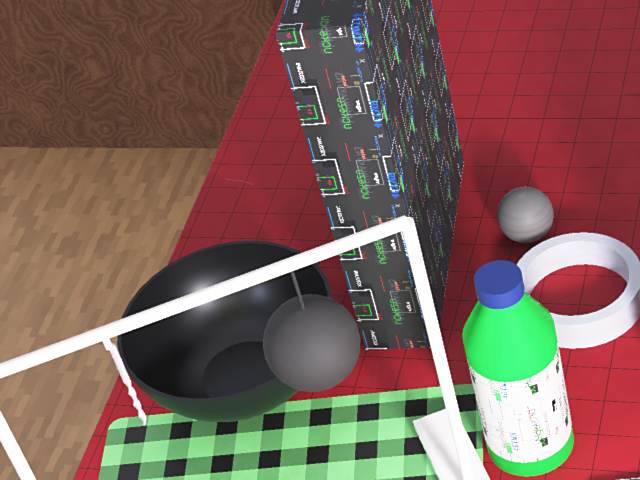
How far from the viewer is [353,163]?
110.2 centimetres

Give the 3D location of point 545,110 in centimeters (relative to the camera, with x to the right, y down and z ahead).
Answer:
(18.8, -10.8, 138.6)

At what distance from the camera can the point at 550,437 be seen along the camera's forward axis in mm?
1092

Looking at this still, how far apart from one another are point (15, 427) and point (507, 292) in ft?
4.37

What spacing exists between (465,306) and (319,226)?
160 millimetres

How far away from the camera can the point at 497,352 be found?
103.9 cm

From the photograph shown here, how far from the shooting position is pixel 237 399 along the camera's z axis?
113.7 cm

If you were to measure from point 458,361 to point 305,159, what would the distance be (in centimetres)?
28.0

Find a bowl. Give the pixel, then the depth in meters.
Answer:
(214, 333), 1.263 meters

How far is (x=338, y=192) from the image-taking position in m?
1.12

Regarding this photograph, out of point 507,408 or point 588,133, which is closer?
point 507,408

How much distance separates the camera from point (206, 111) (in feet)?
8.24

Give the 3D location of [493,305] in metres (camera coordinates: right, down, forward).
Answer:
(0.107, 0.040, 1.025)

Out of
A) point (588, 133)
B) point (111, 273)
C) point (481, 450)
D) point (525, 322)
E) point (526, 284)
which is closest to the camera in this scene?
point (525, 322)

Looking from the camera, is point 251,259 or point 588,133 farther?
point 588,133

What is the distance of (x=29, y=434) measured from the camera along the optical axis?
2.21 meters

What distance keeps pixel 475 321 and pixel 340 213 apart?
14.1cm

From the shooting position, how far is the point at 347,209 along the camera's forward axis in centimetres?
113.2

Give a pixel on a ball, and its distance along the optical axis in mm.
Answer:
[525,214], 1246 mm
